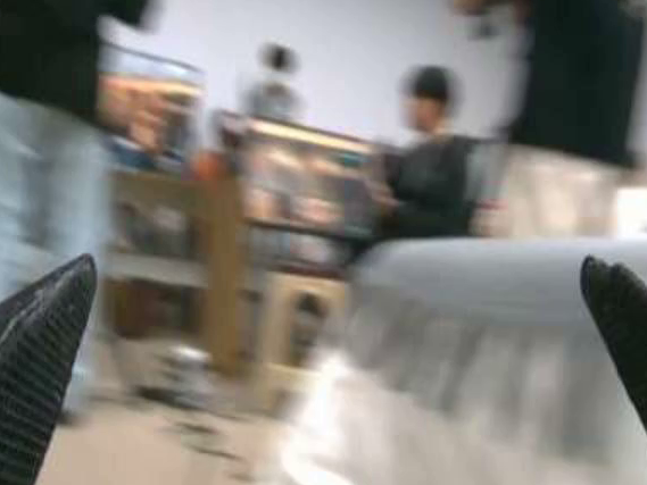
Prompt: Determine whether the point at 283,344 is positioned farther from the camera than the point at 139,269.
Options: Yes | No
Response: No

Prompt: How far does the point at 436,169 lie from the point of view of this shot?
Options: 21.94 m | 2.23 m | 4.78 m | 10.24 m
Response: 2.23 m

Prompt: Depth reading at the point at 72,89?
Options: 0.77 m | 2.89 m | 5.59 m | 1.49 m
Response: 1.49 m

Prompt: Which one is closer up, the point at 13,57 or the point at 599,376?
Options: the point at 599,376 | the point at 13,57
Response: the point at 599,376

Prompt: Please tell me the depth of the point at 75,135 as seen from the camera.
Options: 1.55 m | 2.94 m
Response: 1.55 m

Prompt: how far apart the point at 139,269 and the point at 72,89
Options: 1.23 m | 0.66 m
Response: 1.23 m

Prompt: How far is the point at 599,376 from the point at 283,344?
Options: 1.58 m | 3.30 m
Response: 1.58 m

